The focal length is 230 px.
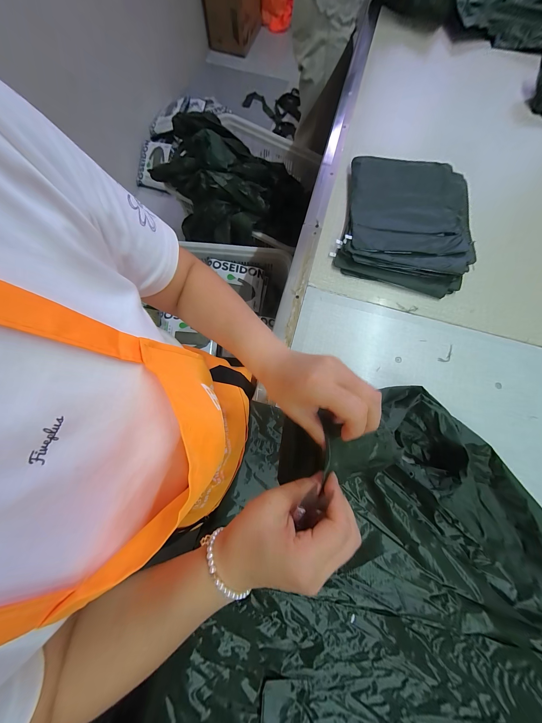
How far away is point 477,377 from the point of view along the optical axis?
50.8 cm

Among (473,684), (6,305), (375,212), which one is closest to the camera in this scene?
(6,305)

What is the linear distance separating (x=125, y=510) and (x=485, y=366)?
68.6cm

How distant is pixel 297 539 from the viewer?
0.170m

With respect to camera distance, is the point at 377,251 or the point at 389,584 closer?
the point at 389,584

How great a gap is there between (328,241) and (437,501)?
579 mm

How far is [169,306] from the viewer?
32.7 cm

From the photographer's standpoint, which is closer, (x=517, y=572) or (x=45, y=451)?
(x=45, y=451)

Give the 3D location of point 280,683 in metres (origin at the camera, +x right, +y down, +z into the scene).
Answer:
(0.015, 0.500, 0.361)

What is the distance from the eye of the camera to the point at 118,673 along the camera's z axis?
0.625ft

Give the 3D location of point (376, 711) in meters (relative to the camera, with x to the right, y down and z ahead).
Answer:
(0.163, 0.544, 0.362)

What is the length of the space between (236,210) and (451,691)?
4.635ft

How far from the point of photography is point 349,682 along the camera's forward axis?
369 millimetres

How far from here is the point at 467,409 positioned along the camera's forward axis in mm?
483

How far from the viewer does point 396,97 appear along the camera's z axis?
853 millimetres

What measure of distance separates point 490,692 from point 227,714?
414mm

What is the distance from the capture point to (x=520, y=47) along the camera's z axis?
80.2 cm

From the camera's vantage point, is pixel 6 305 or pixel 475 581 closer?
pixel 6 305

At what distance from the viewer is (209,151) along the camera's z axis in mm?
927

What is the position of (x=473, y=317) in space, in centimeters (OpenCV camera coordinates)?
(46.9, -10.1, 53.9)

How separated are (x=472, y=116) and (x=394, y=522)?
4.631 ft

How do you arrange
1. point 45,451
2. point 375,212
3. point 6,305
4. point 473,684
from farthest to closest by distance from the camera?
point 375,212 → point 473,684 → point 45,451 → point 6,305

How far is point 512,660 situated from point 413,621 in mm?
168
